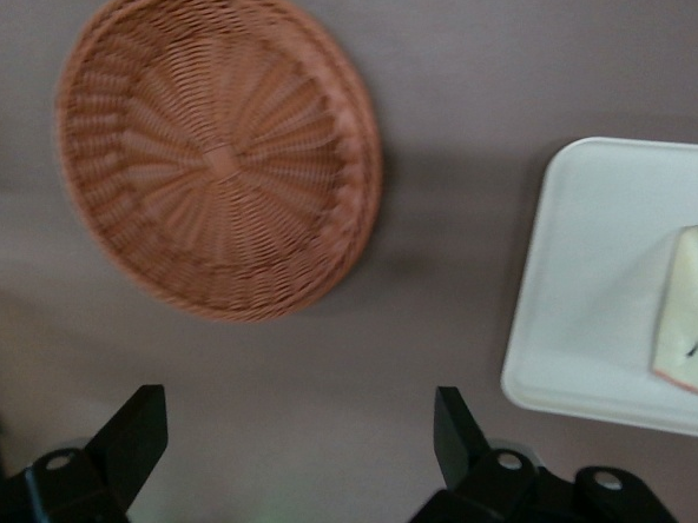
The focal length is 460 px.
Prompt: How far do I need to slide sideways to line up with the basket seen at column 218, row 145? A rough figure will do.
Response: Left by 10 cm

Prompt: How far do I need to slide sideways to line up with the tray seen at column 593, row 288? A rough figure will do.
Response: Right by 24 cm

Prompt: How far do I need to slide sideways to line up with the sandwich? A rough figure will do.
Response: Right by 32 cm

Prompt: gripper pushed 50 cm where it points... still short of the sandwich? Yes or no?
Response: No

Prompt: How much approach distance remains between the fingertips and the tray? A rough figure will do.
Response: ~24 cm

Prompt: Self-check: in my camera frame, up or down to aim at the basket?
Response: Up

